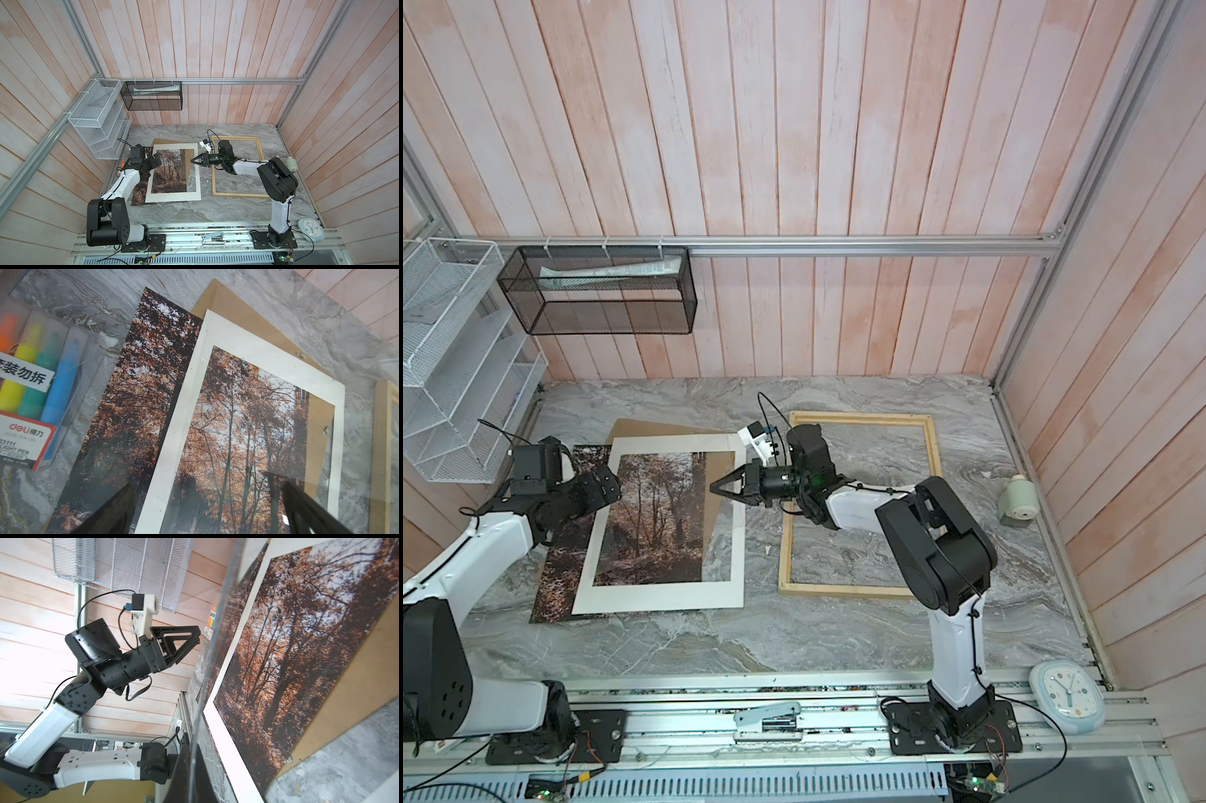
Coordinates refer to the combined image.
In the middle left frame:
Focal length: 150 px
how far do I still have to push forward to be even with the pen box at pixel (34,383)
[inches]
2.9
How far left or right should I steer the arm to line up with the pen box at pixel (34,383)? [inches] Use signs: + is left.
6.4
